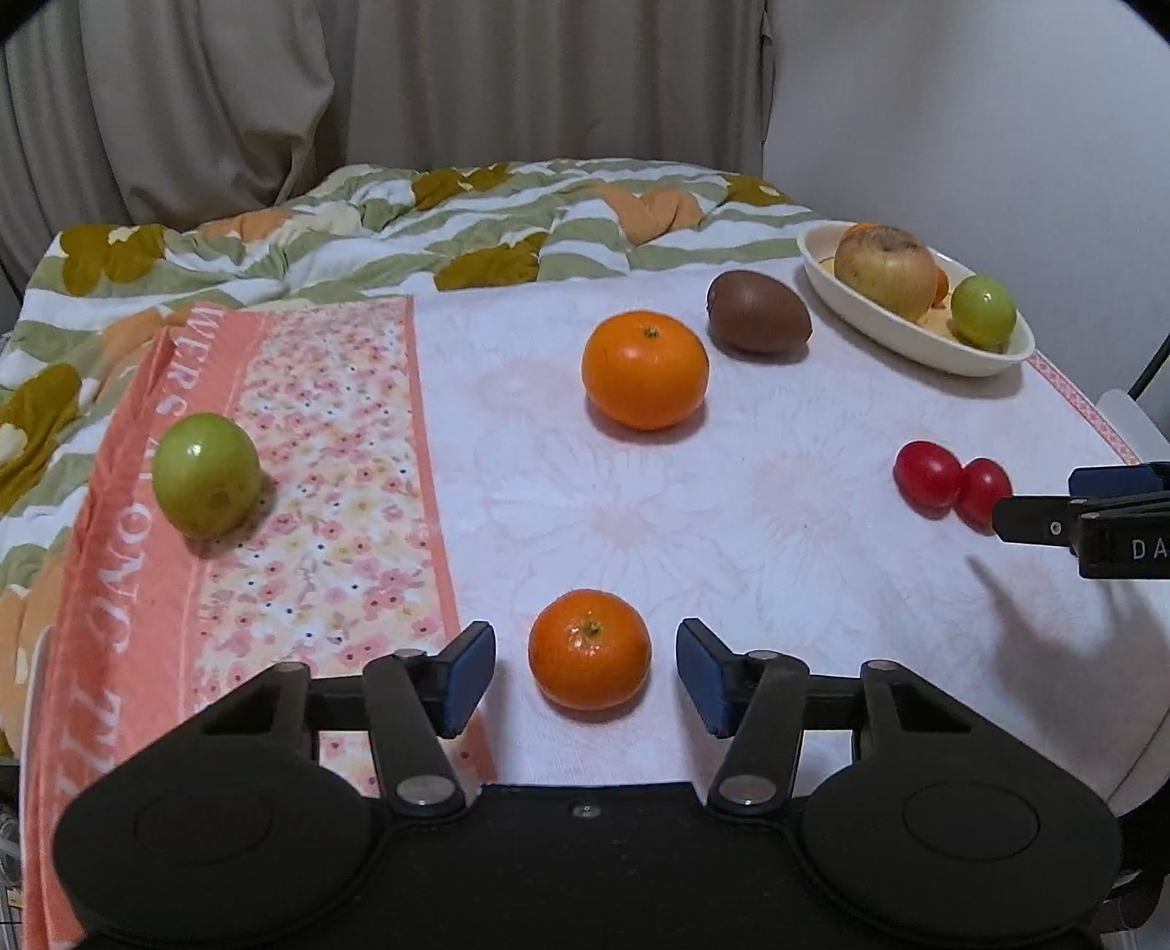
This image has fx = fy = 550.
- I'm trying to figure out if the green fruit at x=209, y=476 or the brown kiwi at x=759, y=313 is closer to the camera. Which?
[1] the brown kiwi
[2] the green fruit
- 2
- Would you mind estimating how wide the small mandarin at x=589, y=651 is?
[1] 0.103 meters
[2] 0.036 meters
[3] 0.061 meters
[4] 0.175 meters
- 2
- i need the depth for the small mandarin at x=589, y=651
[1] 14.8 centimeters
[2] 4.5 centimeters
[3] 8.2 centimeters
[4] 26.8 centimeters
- 1
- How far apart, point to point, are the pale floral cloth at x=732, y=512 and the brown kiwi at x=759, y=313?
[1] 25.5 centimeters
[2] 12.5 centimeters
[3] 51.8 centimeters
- 2
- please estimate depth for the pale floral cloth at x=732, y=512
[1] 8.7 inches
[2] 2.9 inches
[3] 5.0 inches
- 1
